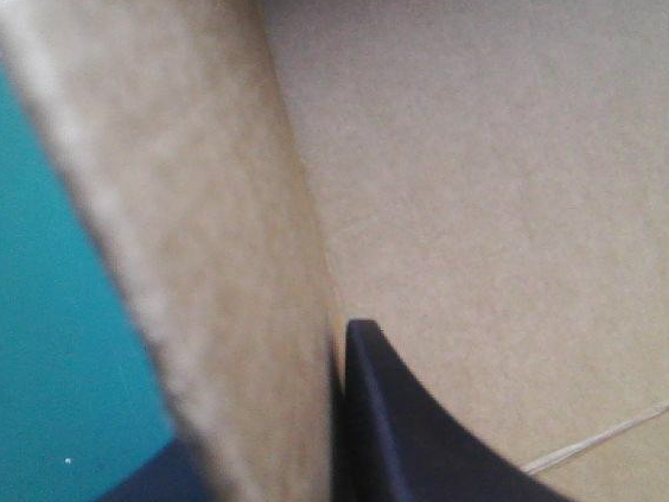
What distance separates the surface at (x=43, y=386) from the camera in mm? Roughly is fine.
Approximately 408 mm

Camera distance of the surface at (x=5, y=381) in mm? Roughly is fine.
Approximately 410 mm

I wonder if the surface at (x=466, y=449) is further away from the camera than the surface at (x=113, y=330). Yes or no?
No

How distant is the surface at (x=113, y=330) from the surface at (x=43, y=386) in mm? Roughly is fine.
Approximately 58 mm

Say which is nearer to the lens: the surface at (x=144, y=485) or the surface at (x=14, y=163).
The surface at (x=144, y=485)

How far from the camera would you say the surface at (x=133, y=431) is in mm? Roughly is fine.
Approximately 399 mm

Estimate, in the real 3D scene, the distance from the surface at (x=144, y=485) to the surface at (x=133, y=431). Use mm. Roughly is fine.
Approximately 363 mm

